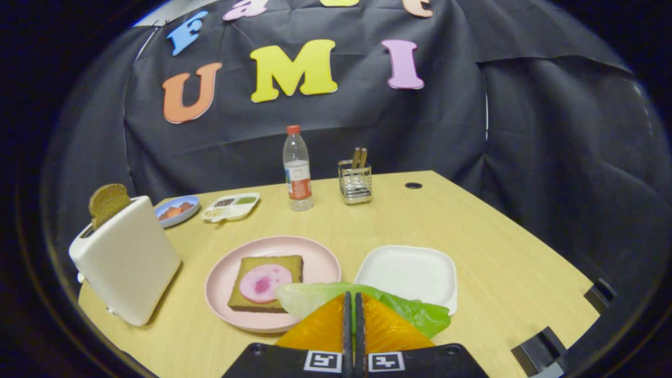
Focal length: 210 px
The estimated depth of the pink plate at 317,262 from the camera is 32.0 cm.
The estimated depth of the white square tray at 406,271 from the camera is 28.5 cm.
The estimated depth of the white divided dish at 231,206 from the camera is 54.1 cm.
